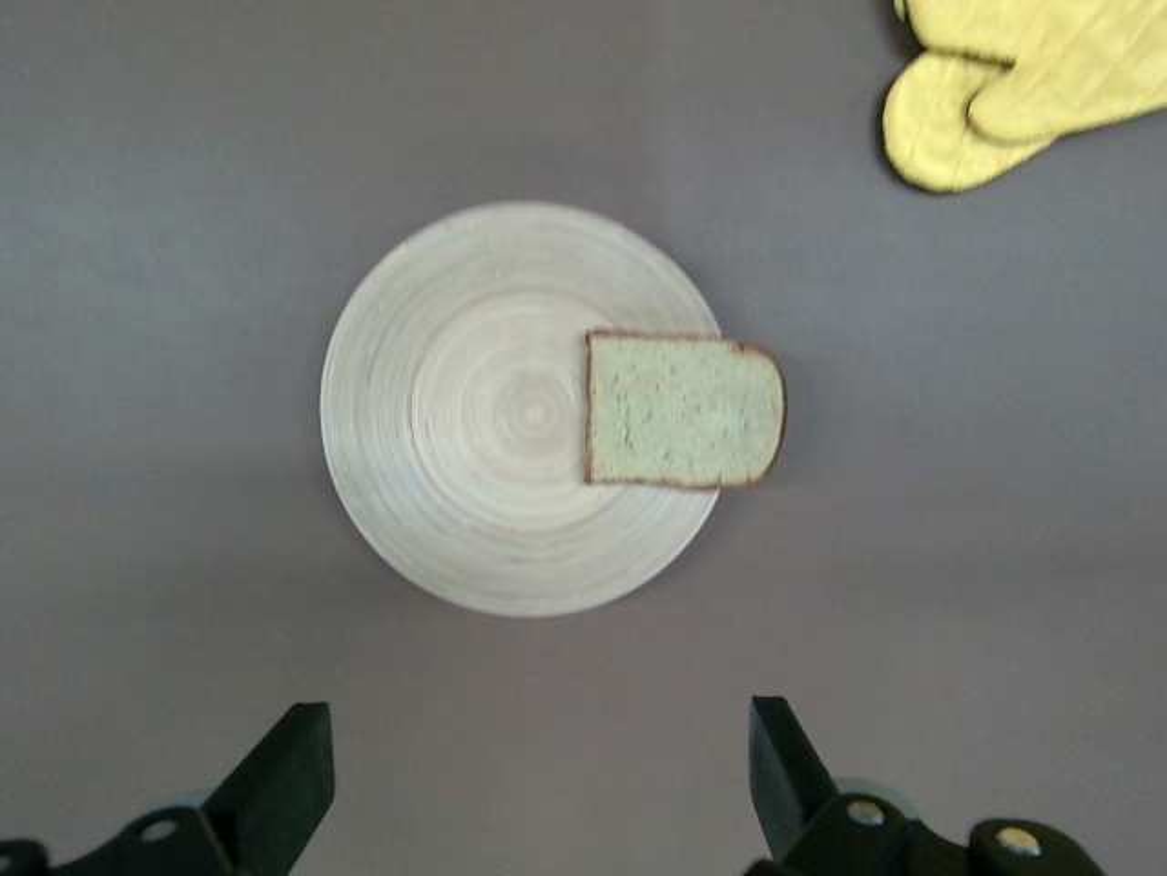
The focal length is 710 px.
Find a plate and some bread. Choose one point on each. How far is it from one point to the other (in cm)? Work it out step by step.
Plate: pixel (456, 365), depth ≈ 53.4 cm
Bread: pixel (686, 411), depth ≈ 50.0 cm
Difference across the image ≈ 17.2 cm
Depth difference = 53.4 - 50.0 = 3.4 cm
Distance = sqrt(difference across the image^2 + depth difference^2) = sqrt(17.2^2 + 3.4^2) = 17.5 cm
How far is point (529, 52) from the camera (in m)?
0.514
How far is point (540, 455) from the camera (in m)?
0.547
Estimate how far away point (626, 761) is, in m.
0.586
